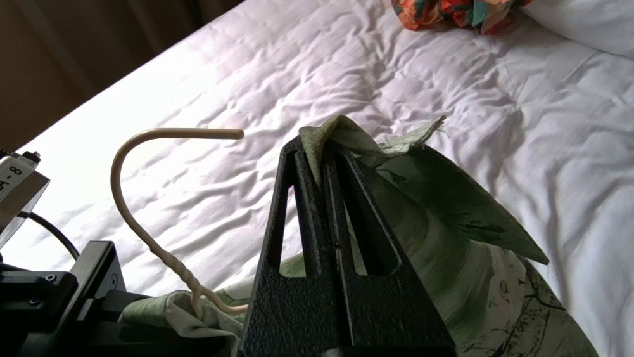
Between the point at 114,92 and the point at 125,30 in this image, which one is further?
the point at 125,30

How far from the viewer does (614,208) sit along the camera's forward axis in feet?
1.78

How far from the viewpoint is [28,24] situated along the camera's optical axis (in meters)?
1.37

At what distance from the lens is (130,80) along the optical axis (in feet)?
2.67

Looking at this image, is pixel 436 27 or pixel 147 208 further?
pixel 436 27

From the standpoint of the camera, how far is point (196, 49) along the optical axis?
846 millimetres

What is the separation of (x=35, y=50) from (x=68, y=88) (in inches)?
7.60

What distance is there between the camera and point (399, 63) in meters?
0.76

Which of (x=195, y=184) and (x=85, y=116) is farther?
(x=85, y=116)

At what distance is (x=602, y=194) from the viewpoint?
21.96 inches

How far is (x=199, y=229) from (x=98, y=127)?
0.33m

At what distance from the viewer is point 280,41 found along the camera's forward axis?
0.83 m

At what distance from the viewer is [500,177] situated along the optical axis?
23.21 inches

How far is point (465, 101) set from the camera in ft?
2.25

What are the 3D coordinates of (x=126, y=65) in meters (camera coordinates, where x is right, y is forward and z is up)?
(-0.832, 1.690, 0.491)

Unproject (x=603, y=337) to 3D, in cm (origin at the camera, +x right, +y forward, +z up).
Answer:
(30.3, 45.8, -16.8)

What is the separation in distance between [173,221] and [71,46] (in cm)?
131.5

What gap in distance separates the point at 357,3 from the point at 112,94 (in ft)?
1.81

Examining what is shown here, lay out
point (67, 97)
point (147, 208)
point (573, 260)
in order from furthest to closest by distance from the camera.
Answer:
point (67, 97) → point (147, 208) → point (573, 260)

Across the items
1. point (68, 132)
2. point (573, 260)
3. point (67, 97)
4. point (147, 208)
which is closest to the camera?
point (573, 260)

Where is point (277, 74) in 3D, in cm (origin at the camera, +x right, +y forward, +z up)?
(-7.7, 77.3, 20.0)

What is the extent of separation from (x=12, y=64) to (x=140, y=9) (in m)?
0.52

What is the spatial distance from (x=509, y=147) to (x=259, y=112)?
405mm
